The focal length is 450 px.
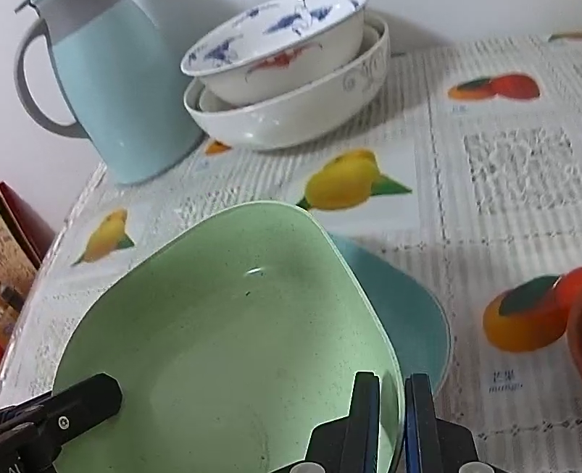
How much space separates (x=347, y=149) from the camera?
1.162ft

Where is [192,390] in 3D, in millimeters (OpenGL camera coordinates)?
(-43, -62, -175)

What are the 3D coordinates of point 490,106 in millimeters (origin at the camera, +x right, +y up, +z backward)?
(160, 111, -334)

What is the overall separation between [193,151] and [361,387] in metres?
0.405

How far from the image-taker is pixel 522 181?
26.7 centimetres

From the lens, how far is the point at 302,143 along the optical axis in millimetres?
393

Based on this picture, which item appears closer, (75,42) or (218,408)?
(218,408)

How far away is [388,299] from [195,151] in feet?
1.095

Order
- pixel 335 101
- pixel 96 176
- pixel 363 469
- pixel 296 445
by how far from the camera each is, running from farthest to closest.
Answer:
pixel 96 176, pixel 335 101, pixel 296 445, pixel 363 469

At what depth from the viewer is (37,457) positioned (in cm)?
12.2

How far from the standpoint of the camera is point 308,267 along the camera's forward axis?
0.581ft

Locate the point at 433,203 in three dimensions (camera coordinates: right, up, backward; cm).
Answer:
(9.2, 2.2, -28.0)

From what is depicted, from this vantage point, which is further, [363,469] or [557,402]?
[557,402]

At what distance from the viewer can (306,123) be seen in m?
0.341

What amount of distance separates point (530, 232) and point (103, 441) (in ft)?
0.830

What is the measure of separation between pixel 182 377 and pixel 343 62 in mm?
277

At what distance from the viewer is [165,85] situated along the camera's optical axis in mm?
430

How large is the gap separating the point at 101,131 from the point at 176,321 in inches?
12.17

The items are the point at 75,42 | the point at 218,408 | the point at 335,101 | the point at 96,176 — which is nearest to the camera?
the point at 218,408

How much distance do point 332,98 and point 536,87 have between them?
0.601 ft

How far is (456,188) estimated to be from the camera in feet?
0.929

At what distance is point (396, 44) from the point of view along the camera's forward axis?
18.30 inches

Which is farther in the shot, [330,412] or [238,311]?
[238,311]
